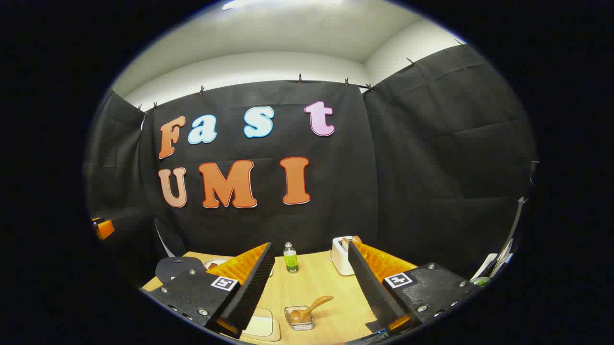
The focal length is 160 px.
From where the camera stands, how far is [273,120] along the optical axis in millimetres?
906

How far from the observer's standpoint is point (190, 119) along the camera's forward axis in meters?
0.785

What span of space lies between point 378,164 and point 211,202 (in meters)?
1.157

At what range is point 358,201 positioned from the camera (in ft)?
3.215

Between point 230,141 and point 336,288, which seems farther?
point 230,141

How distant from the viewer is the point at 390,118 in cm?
88.0

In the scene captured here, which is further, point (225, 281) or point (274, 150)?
point (274, 150)

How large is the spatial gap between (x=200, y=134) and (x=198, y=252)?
952 mm

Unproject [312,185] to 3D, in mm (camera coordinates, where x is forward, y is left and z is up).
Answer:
(936, -30, -69)

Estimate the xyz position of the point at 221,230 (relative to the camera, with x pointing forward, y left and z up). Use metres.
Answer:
(0.819, 0.552, -0.402)

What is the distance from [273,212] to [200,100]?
1.074 metres

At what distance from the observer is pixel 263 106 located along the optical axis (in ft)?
2.951

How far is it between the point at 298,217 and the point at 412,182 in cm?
72.4

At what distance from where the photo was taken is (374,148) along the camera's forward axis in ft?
3.398

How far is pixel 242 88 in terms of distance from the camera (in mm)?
872

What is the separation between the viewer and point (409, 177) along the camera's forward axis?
0.755 m

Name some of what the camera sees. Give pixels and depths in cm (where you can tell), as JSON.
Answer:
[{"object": "green bottle", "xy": [289, 258], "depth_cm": 62.2}, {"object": "white toaster", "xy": [340, 257], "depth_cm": 56.8}, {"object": "small clear holder", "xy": [299, 320]}, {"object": "wooden spoon", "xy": [314, 306]}, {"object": "dish", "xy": [258, 327]}]
